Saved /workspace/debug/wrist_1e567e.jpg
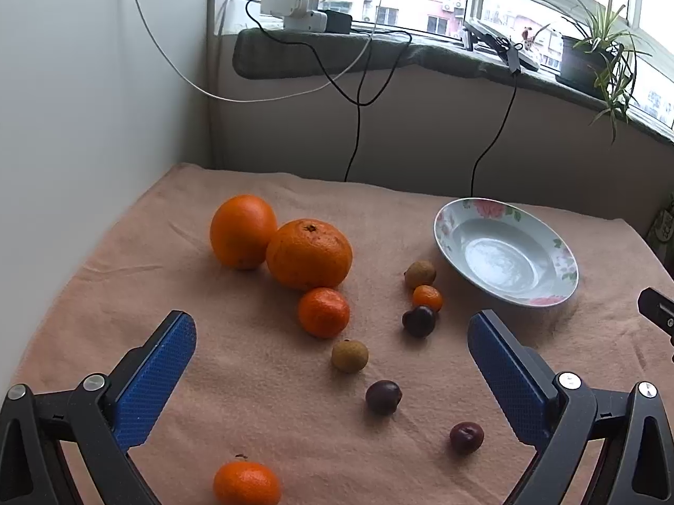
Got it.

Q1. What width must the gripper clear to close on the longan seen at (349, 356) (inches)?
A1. 1.1 inches

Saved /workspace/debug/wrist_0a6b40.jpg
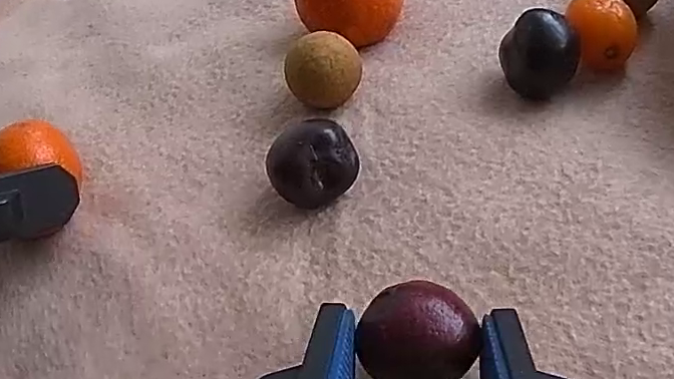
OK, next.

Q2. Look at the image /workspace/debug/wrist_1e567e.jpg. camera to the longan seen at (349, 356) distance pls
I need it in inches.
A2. 8.2 inches

